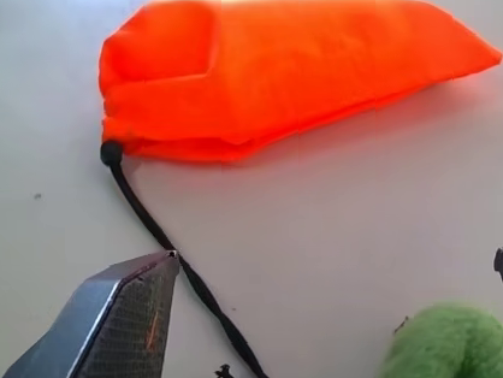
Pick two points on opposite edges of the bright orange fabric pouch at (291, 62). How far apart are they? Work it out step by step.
Real span ~ 17.9 cm
Edges: (102, 93), (474, 33)
Apparent span = sqrt((474 - 102)**2 + (93 - 33)**2) = 377 px
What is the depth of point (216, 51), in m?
0.208
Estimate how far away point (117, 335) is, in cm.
7.1
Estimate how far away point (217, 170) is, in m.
0.219
